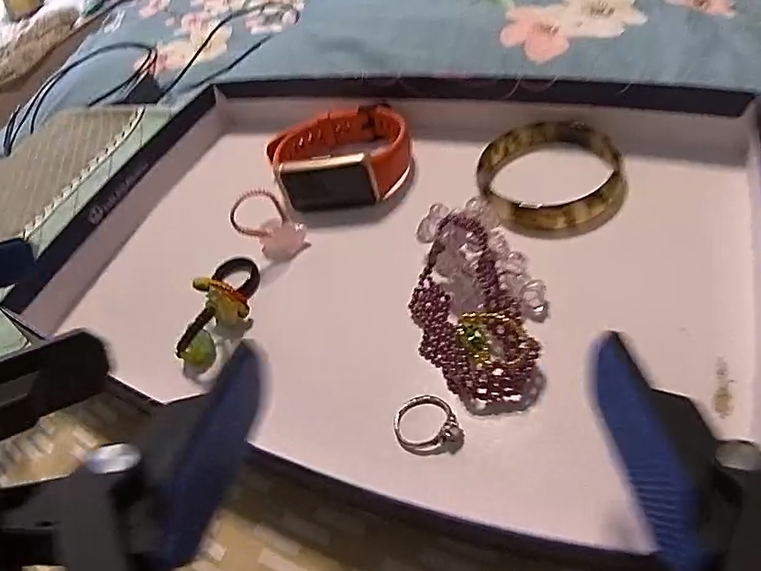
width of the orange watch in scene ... 6.2 cm
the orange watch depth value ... 24.0 cm
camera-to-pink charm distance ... 23.5 cm
